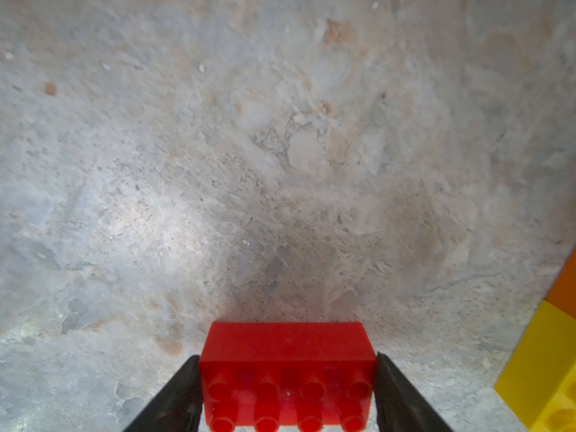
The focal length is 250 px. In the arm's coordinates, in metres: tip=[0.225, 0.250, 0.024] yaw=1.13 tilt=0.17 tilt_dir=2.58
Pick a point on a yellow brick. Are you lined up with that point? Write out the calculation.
Yellow brick: pixel (554, 372)
Going straight down, the gripper lands at: (287, 363)
Offset right in the image ≈ 0.103 m
Offset up in the image ≈ -0.003 m
Image right, in the arm's axes = (cos(yaw), sin(yaw)) = (cos(1.13), sin(1.13)) = (0.427, 0.904)
Image up, in the arm's axes = (-sin(yaw), cos(yaw)) = (-0.904, 0.427)
Move = offset right × image right + offset up × image up = 0.103 × (0.427, 0.904) + (-0.003) × (-0.904, 0.427) = (0.047, 0.092) m
Goal = tip + move = (0.225, 0.250) + (0.047, 0.092) = (0.272, 0.342) m
Length of the move = √(0.047² + 0.092²) = 0.103 m
Lined up (within 0.02 m)? 0.103 ≥ 0.02, so no
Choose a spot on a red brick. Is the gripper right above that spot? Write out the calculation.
Red brick: pixel (286, 343)
Going straight down, the gripper lands at: (287, 363)
Offset right in the image ≈ 0.000 m
Offset up in the image ≈ 0.010 m
Image right, in the arm's axes = (cos(yaw), sin(yaw)) = (cos(1.13), sin(1.13)) = (0.427, 0.904)
Image up, in the arm's axes = (-sin(yaw), cos(yaw)) = (-0.904, 0.427)
Move = offset right × image right + offset up × image up = 0.000 × (0.427, 0.904) + 0.010 × (-0.904, 0.427) = (-0.009, 0.004) m
Goal = tip + move = (0.225, 0.250) + (-0.009, 0.004) = (0.216, 0.254) m
Length of the move = √((-0.009)² + 0.004²) = 0.010 m
Lined up (within 0.02 m)? 0.010 < 0.02, so yes
